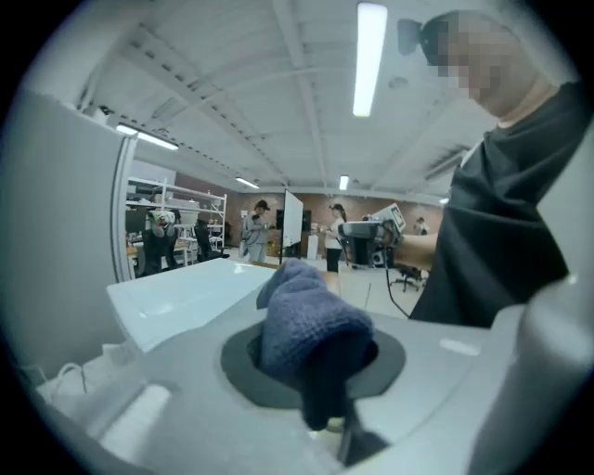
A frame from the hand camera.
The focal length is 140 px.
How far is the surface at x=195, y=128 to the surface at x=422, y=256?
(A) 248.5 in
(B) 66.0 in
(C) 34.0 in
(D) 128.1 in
D
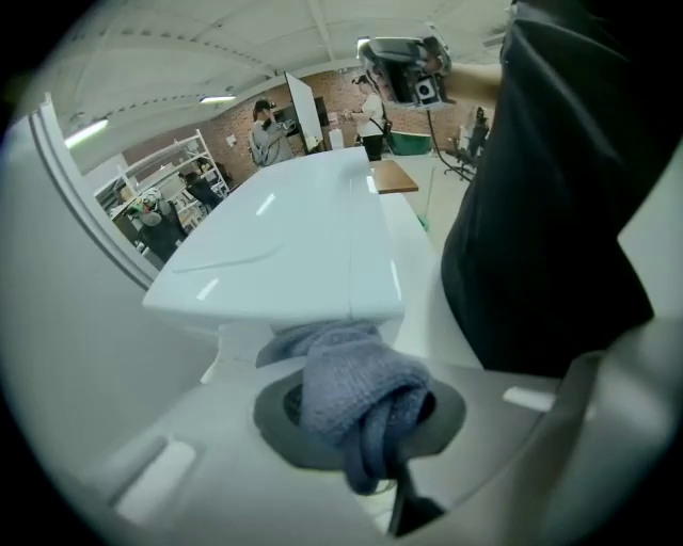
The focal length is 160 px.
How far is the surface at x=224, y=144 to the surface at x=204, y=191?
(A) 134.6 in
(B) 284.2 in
A
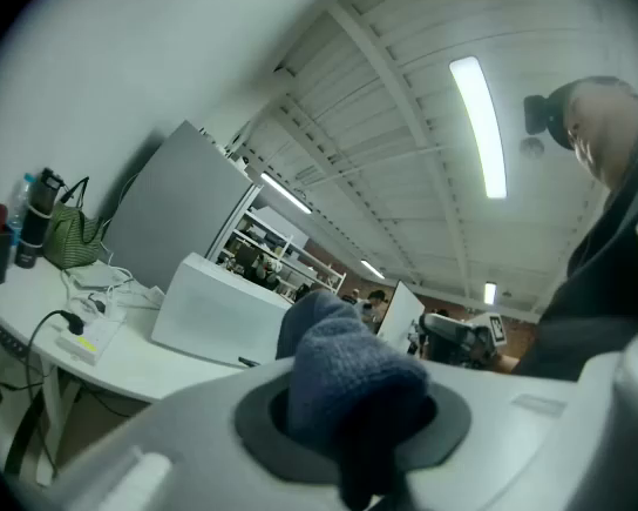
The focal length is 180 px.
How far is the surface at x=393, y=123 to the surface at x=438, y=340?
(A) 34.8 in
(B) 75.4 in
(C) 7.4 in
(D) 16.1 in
B
